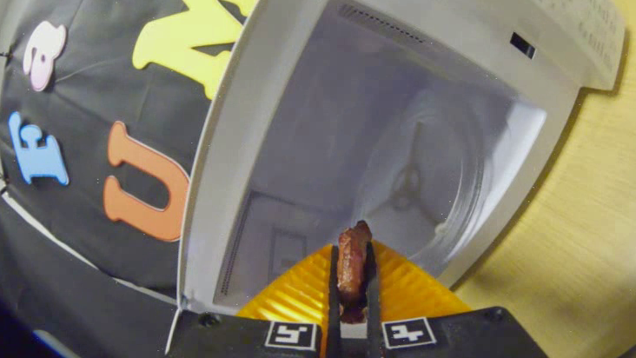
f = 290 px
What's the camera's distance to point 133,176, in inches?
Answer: Around 24.6 in.
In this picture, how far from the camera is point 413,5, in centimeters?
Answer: Its depth is about 10.5 cm.
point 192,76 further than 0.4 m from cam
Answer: Yes.
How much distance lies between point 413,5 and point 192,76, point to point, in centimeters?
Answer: 55.8 cm
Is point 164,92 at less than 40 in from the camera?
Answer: Yes.
